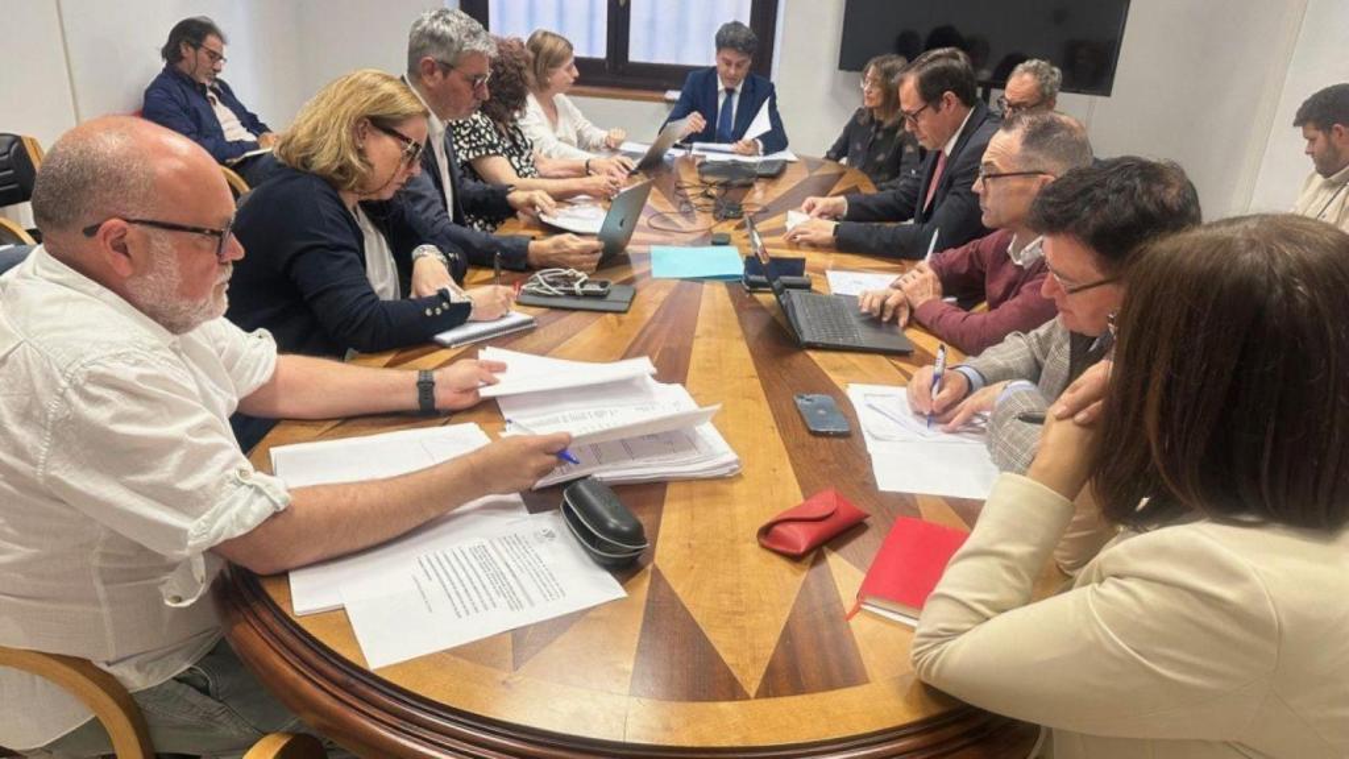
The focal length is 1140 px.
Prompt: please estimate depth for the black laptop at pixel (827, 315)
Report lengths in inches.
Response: around 77.8 inches

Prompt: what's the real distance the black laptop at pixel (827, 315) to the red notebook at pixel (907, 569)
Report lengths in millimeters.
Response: around 846 millimeters

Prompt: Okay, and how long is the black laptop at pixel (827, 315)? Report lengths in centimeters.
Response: around 35.2 centimeters

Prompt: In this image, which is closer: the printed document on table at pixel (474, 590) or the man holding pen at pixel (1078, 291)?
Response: the printed document on table

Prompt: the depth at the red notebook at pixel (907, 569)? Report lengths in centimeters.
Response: around 118.9 centimeters

